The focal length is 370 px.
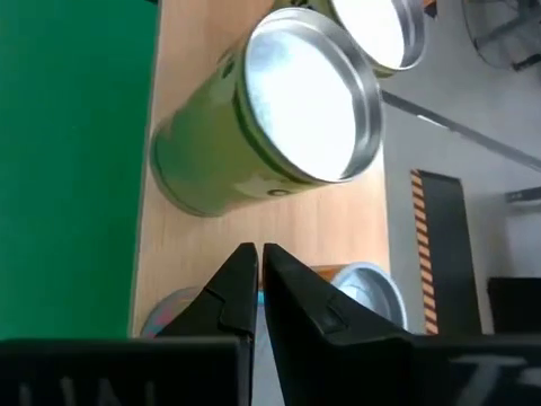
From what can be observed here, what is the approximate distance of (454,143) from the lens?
2382 mm

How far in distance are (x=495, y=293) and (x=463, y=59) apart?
157.9 cm

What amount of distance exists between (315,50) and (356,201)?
162 mm

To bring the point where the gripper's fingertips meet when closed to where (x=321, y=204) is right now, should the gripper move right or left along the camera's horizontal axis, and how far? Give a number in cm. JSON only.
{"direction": "right", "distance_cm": 3.6}

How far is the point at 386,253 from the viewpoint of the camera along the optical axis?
0.295m

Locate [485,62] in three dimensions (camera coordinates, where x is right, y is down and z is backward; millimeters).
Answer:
(1569, -1034, -2861)

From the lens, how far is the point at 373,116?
155 mm

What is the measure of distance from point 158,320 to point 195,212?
6.0 cm

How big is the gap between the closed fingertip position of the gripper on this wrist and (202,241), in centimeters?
10.5

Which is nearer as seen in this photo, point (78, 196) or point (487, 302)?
point (78, 196)

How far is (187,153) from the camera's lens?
0.535ft

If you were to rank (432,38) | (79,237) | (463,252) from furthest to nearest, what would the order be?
(432,38) > (463,252) > (79,237)

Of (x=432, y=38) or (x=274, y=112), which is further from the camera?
(x=432, y=38)

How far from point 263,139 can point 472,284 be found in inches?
93.90

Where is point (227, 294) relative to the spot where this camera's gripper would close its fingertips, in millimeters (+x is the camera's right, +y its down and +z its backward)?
(-8, 0, 37)

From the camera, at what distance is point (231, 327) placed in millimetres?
61

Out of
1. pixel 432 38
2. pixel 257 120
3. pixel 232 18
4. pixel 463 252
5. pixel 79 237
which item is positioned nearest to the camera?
pixel 257 120

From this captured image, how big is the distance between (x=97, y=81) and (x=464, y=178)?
7.998ft

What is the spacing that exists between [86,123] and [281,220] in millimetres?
207

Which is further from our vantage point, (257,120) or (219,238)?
(219,238)

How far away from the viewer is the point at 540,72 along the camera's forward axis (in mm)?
3390

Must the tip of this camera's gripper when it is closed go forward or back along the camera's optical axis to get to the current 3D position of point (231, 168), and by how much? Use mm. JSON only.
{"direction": "forward", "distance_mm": 35}

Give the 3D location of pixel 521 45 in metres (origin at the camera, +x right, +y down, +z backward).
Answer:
(2.044, -1.292, -3.219)

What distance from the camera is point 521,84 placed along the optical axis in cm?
314.1

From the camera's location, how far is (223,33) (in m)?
0.241

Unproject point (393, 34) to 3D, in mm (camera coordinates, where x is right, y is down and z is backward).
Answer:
(58, -80, -180)

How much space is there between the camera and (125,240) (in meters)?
0.322
